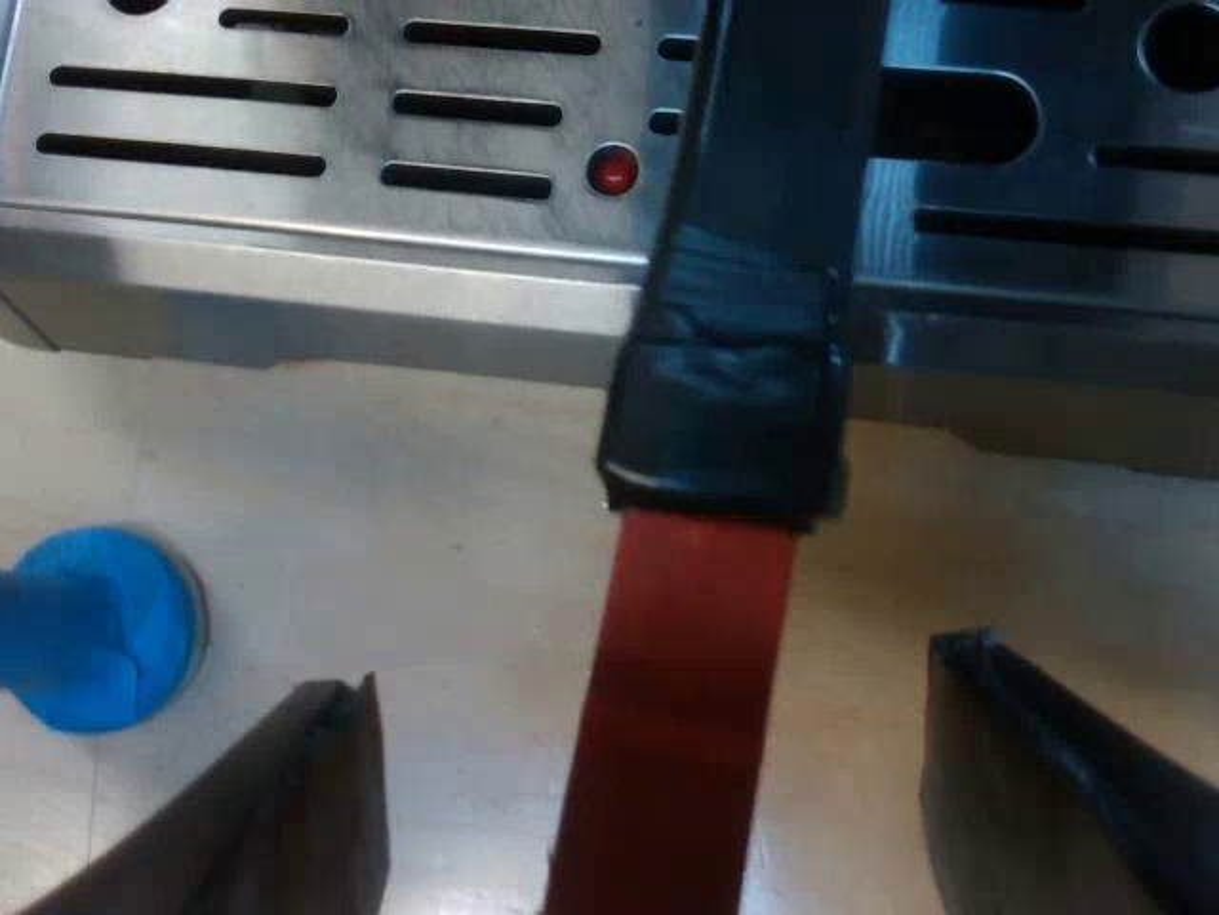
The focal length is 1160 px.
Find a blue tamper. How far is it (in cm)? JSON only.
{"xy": [86, 630], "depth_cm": 26.3}
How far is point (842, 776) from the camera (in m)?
0.27
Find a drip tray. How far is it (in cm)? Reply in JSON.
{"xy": [284, 250], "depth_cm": 24.6}
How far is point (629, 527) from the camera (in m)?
0.12
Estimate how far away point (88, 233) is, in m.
0.25
